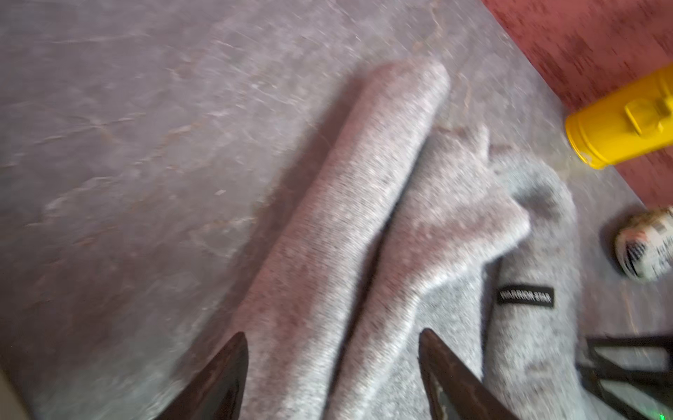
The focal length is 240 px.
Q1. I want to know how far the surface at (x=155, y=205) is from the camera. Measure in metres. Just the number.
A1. 0.171

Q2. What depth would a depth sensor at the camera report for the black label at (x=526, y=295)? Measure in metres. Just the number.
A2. 0.212

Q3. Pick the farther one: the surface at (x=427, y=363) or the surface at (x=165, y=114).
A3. surface at (x=165, y=114)

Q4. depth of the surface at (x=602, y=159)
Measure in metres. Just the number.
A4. 0.355

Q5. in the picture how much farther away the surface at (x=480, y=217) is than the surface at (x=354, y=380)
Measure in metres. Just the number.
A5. 0.046

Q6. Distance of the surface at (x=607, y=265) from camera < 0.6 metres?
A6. yes

